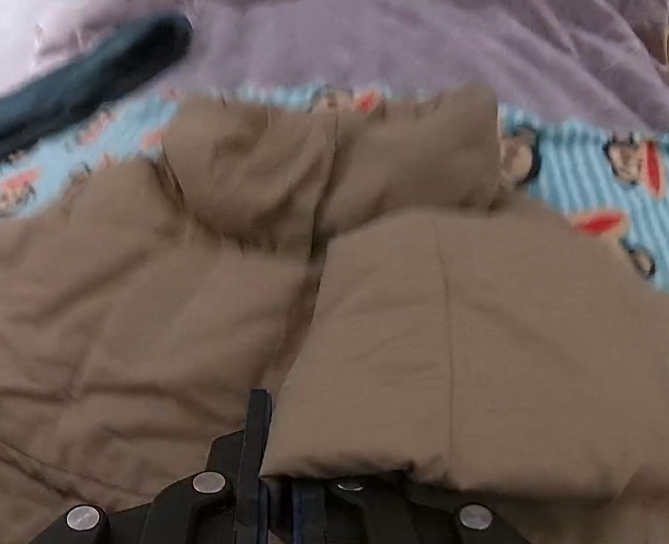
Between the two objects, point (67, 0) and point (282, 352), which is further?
point (67, 0)

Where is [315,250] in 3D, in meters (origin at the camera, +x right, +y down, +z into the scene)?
(-0.011, -0.012, 0.235)

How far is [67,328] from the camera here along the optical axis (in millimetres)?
187

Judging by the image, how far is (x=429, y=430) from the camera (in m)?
0.079

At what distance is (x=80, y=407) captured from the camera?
0.161 meters

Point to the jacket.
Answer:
(127, 311)

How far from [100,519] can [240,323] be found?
135 mm

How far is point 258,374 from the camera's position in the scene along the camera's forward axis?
0.175 meters

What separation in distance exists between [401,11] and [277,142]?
1.364 ft

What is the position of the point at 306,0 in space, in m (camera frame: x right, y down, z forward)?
(-0.029, -0.455, 0.561)

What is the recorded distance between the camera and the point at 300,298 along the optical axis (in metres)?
0.199

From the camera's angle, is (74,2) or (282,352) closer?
(282,352)

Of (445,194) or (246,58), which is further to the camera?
(246,58)

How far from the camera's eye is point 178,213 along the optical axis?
24.8 centimetres

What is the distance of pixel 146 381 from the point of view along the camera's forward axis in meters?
0.168

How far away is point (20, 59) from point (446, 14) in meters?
1.687

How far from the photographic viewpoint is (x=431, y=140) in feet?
0.734

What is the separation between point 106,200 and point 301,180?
0.143 metres
